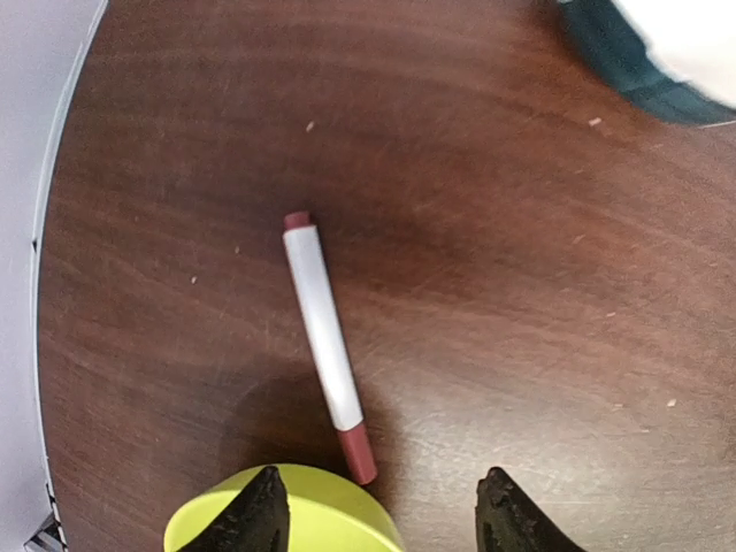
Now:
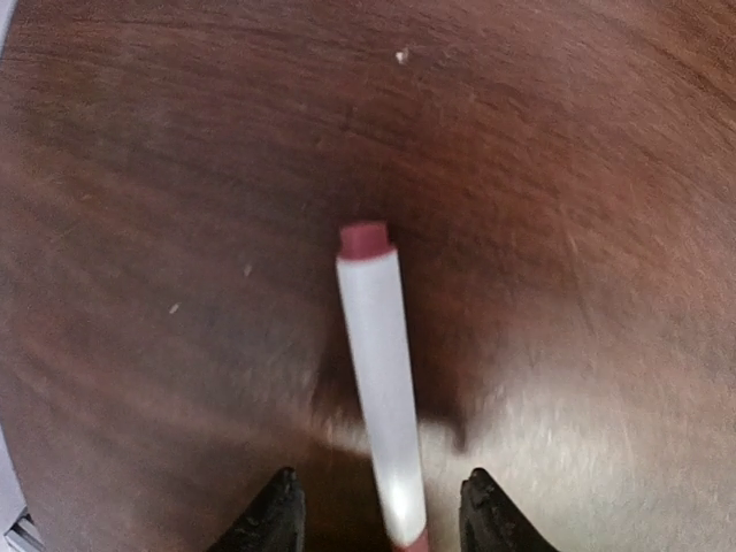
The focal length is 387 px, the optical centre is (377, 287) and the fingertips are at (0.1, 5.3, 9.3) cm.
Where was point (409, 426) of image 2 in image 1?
[333, 325]
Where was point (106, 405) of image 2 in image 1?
[140, 361]
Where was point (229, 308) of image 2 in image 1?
[226, 274]
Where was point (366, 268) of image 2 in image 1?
[296, 232]
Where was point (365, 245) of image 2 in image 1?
[296, 221]
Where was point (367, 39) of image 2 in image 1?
[291, 119]
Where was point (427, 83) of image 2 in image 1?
[323, 138]
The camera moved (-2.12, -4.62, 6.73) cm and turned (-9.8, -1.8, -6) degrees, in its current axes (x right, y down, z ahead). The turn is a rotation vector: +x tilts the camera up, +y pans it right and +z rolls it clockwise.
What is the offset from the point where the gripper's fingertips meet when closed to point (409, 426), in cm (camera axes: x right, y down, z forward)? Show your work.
In image 1: (333, 325)
Lens distortion: small
With the camera's turn undone = (333, 325) rotated by (9.8, 1.8, 6) degrees = (345, 255)
Parallax in y = 255 − 426 = -171 px
Pixels from centre = 255 − 287 = -32 px
Depth = (focal length × move down − pixels from centre × move ahead) / parallax = (387 × (-4.62) − (-32) × 6.73) / (-171) = (-1787.94 − (-215.36)) / (-171) = -1572.58 / (-171) = 9.2 cm
Right of the camera ≈ 0.8 cm
Down from the camera ≈ 3.5 cm
Offset = (right, down, depth) − fingertips = (0.8, 3.5, 9.2) − (0.1, 5.3, 9.3) = (0.7, -1.8, -0.1) cm
If I closed now, would that point be between the fingertips? maybe
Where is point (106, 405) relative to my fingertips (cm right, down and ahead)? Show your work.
In image 1: (140, 361)
Lens distortion: too large to triangulate
Depth ≈ 11.0 cm
Right of the camera ≈ -9.6 cm
Down from the camera ≈ 4.2 cm
Offset = (right, down, depth) − fingertips = (-9.6, 4.2, 11.0) − (0.1, 5.3, 9.3) = (-9.7, -1.1, 1.7) cm
If I closed now, would that point be between the fingertips? no
